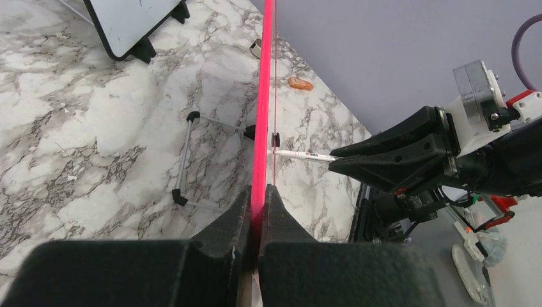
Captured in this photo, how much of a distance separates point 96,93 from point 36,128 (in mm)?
84

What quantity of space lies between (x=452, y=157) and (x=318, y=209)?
0.971 ft

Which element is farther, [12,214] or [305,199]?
[305,199]

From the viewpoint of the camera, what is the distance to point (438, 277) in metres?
0.688

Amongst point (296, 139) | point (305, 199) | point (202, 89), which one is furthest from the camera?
point (296, 139)

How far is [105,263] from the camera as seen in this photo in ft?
0.106

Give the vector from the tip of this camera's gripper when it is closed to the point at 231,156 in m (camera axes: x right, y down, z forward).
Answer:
(-0.062, -0.019, 0.305)

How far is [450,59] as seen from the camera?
2.250 feet

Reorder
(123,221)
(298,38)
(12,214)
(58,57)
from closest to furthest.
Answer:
(12,214) < (123,221) < (58,57) < (298,38)

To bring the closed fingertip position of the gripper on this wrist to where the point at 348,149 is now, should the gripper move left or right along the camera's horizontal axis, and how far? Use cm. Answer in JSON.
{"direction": "right", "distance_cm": 9.6}

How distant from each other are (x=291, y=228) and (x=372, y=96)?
802 mm

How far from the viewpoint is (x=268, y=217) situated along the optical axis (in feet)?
0.320

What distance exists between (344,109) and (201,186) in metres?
0.548

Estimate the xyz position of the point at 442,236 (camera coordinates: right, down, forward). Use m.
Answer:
(0.501, 0.238, 0.814)

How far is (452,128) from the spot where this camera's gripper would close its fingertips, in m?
0.228

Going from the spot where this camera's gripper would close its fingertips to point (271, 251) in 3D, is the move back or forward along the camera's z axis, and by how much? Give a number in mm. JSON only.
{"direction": "back", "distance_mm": 115}

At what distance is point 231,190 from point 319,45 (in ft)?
1.797

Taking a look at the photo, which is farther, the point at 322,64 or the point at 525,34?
the point at 322,64

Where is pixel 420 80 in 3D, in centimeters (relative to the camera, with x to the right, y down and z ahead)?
(39.5, -20.3, 73.8)

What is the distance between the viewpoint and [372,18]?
697 mm

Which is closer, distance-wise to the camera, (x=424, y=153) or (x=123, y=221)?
(x=424, y=153)

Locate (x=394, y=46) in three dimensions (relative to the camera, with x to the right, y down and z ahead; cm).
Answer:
(31.3, -28.6, 71.5)

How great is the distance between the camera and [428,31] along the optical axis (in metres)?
0.669

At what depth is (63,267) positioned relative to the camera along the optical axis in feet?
0.105

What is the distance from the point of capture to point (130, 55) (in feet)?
1.376

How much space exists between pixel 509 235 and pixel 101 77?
1.224m

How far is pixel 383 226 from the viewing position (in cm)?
61.5
